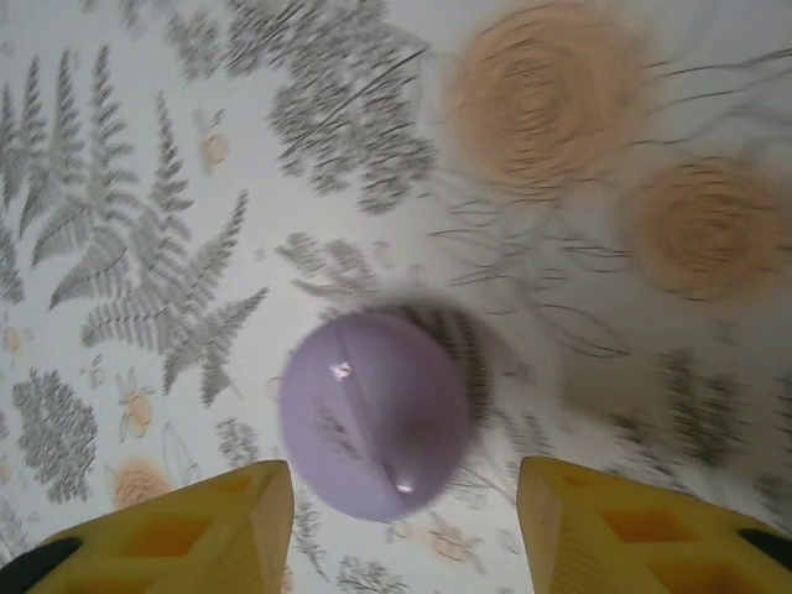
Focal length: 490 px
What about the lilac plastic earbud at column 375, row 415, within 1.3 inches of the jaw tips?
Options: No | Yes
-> Yes
